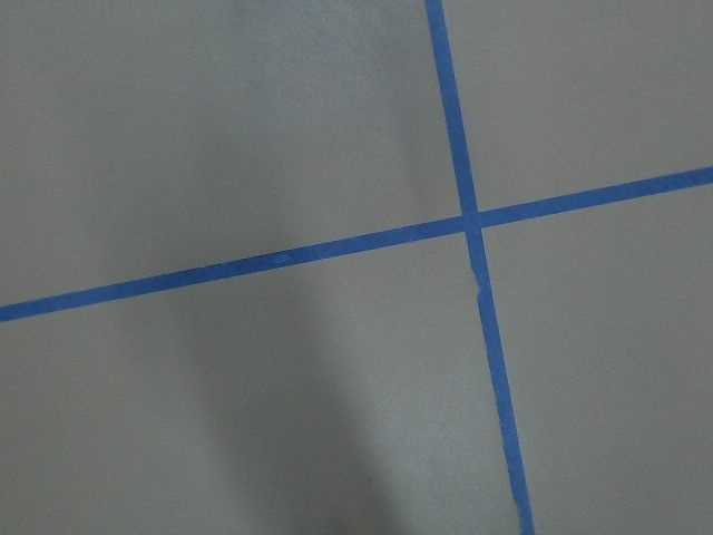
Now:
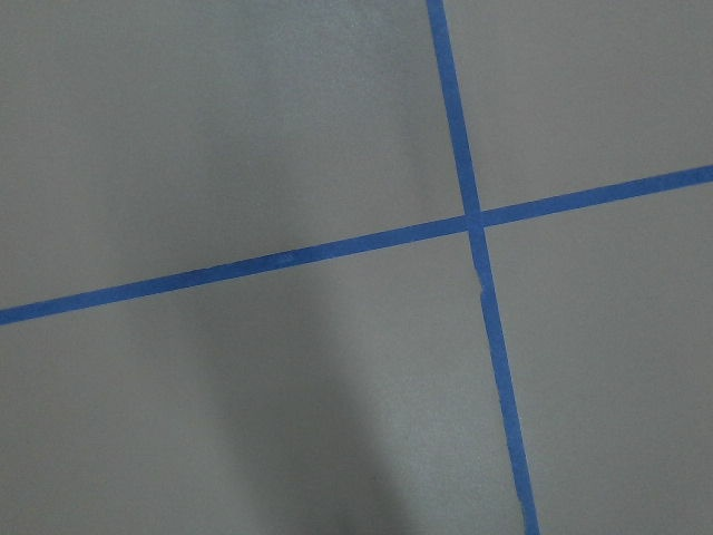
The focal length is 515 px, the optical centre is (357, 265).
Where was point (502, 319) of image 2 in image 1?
[500, 320]
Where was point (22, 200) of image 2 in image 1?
[13, 197]
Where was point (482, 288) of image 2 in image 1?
[480, 289]
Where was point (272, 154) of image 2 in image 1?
[268, 152]
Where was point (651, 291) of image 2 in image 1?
[648, 293]
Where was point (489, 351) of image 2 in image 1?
[486, 353]
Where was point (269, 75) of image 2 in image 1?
[265, 72]
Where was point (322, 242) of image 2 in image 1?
[318, 242]
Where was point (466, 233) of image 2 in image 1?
[463, 234]
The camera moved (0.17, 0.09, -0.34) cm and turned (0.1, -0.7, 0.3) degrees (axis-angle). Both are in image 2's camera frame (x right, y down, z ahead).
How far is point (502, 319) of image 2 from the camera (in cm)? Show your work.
Same point in image 1: (500, 320)
Lens distortion: small
Without the rotation = (500, 320) rotated by (-0.1, 0.7, -0.3) degrees = (507, 320)
Parallax in x = 507 - 502 = 5 px, too small to triangulate
Estimated depth: about 32.7 cm
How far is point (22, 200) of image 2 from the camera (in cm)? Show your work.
Same point in image 1: (13, 197)
Lens distortion: small
Without the rotation = (13, 197) rotated by (-0.1, 0.7, -0.3) degrees = (22, 200)
Parallax in x = 22 - 22 = 0 px, too small to triangulate
Estimated depth: about 33.4 cm
